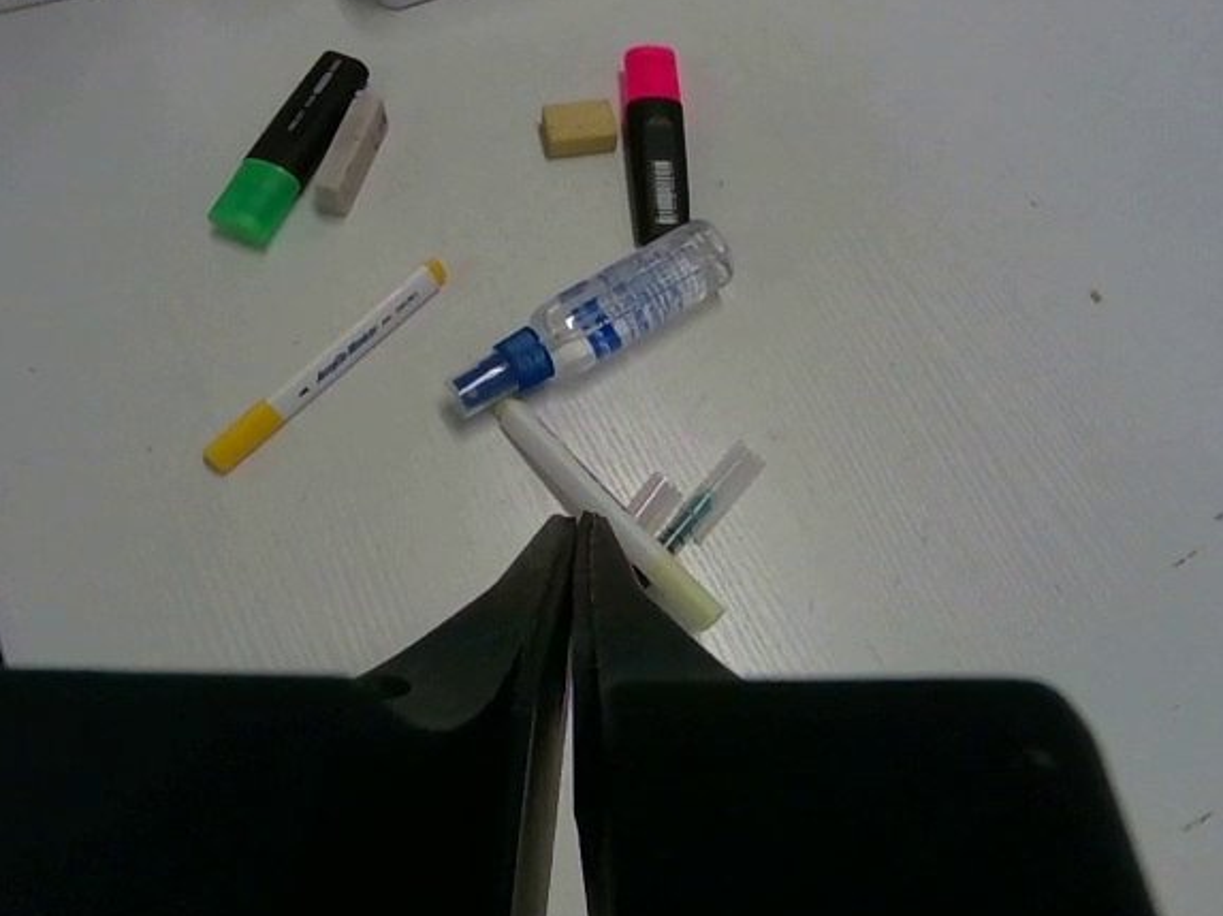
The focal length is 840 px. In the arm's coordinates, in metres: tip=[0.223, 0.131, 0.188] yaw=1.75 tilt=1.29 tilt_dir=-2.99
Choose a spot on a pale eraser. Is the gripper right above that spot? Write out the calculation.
Pale eraser: at (363, 127)
Going straight down, the gripper lands at: (543, 669)
Offset right in the image ≈ -0.090 m
Offset up in the image ≈ 0.227 m
Image right, in the arm's axes = (cos(yaw), sin(yaw)) = (cos(1.75), sin(1.75)) = (-0.178, 0.984)
Image up, in the arm's axes = (-sin(yaw), cos(yaw)) = (-0.984, -0.178)
Move = offset right × image right + offset up × image up = -0.090 × (-0.178, 0.984) + 0.227 × (-0.984, -0.178) = (-0.207, -0.129) m
New position = tip + move = (0.223, 0.131) + (-0.207, -0.129) = (0.016, 0.002) m
Length of the move = √((-0.207)² + (-0.129)²) = 0.244 m
Lined up (within 0.02 m)? 0.244 ≥ 0.02, so no
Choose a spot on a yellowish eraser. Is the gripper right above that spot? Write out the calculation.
Yellowish eraser: at (581, 127)
Going straight down, the gripper lands at: (543, 669)
Offset right in the image ≈ 0.006 m
Offset up in the image ≈ 0.243 m
Image right, in the arm's axes = (cos(yaw), sin(yaw)) = (cos(1.75), sin(1.75)) = (-0.178, 0.984)
Image up, in the arm's axes = (-sin(yaw), cos(yaw)) = (-0.984, -0.178)
Move = offset right × image right + offset up × image up = 0.006 × (-0.178, 0.984) + 0.243 × (-0.984, -0.178) = (-0.240, -0.037) m
New position = tip + move = (0.223, 0.131) + (-0.240, -0.037) = (-0.017, 0.094) m
Length of the move = √((-0.240)² + (-0.037)²) = 0.243 m
Lined up (within 0.02 m)? 0.243 ≥ 0.02, so no
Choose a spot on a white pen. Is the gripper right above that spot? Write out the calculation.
White pen: at (421, 287)
Going straight down, the gripper lands at: (543, 669)
Offset right in the image ≈ -0.058 m
Offset up in the image ≈ 0.155 m
Image right, in the arm's axes = (cos(yaw), sin(yaw)) = (cos(1.75), sin(1.75)) = (-0.178, 0.984)
Image up, in the arm's axes = (-sin(yaw), cos(yaw)) = (-0.984, -0.178)
Move = offset right × image right + offset up × image up = -0.058 × (-0.178, 0.984) + 0.155 × (-0.984, -0.178) = (-0.142, -0.085) m
New position = tip + move = (0.223, 0.131) + (-0.142, -0.085) = (0.081, 0.046) m
Length of the move = √((-0.142)² + (-0.085)²) = 0.165 m
Lined up (within 0.02 m)? 0.165 ≥ 0.02, so no
